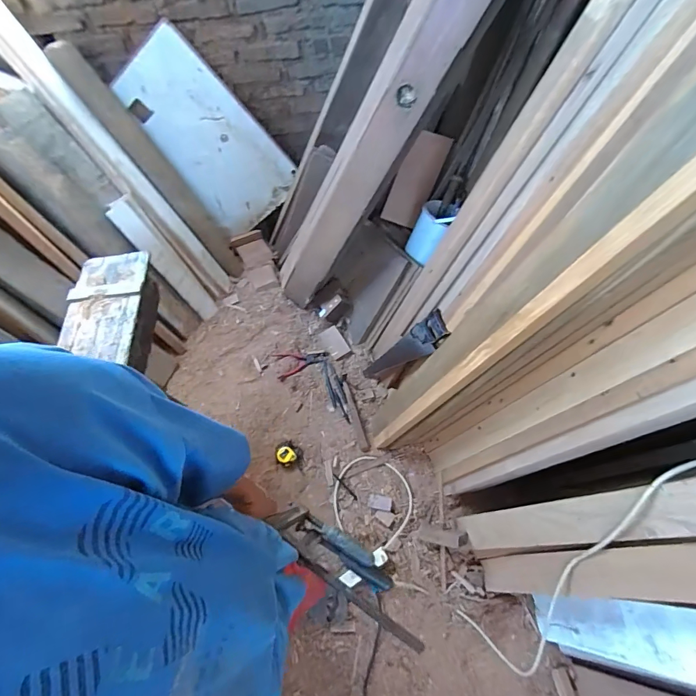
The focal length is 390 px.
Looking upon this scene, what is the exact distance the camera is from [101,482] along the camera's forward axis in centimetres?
19.1

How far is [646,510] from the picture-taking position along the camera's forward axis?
2.419 feet

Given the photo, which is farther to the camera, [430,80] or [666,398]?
[430,80]

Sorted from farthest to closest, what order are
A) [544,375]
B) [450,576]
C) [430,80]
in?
[450,576] → [430,80] → [544,375]

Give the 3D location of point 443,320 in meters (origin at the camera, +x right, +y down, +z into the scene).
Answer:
(0.274, -0.078, 1.113)

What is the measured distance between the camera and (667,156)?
1.635ft

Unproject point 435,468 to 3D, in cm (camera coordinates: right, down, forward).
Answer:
(28.7, 39.9, 128.3)

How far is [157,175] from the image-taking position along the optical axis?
135.8cm

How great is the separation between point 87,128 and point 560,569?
1.758 metres

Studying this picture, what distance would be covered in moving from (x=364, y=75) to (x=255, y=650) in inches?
55.65

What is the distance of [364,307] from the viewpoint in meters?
1.515

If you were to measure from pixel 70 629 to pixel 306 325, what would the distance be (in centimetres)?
139.2

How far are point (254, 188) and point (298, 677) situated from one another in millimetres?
1656

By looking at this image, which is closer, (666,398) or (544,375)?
(666,398)

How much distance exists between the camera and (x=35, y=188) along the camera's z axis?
3.630 ft

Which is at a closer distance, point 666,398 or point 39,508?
point 39,508

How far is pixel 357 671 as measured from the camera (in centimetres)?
106.8

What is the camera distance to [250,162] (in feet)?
4.893

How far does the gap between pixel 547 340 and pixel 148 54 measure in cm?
135.5

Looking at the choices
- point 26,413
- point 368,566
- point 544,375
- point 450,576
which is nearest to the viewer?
point 26,413

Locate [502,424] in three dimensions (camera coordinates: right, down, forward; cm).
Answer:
(39.2, 19.4, 98.6)

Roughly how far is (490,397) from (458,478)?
0.329 meters

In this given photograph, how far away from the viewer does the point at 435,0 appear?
0.924 meters
